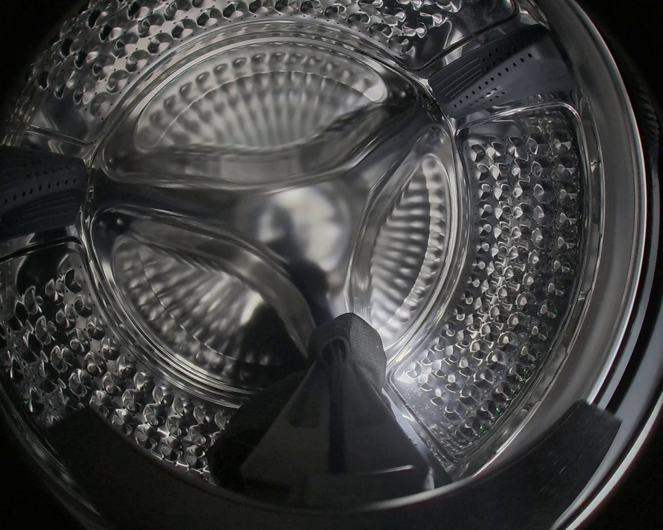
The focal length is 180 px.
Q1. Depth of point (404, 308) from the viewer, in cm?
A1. Depth: 25.5 centimeters.

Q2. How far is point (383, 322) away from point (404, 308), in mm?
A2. I'd say 43 millimeters.

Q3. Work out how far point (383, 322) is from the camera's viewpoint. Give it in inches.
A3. Estimated at 9.4 inches.

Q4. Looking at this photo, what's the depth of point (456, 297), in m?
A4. Maybe 0.244 meters.

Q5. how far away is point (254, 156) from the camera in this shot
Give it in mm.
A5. 132 millimeters.

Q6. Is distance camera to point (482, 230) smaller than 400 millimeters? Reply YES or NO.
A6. YES

